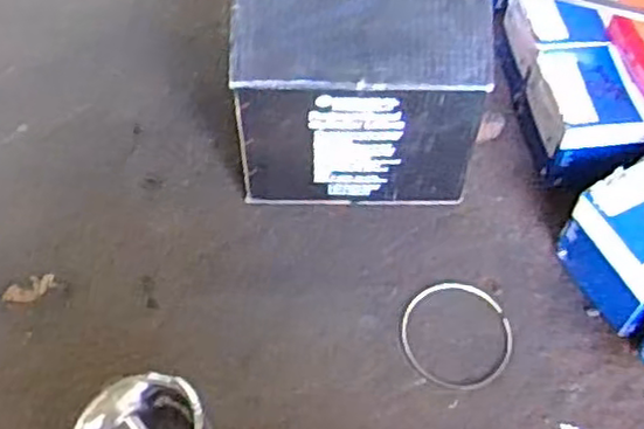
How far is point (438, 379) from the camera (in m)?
0.70
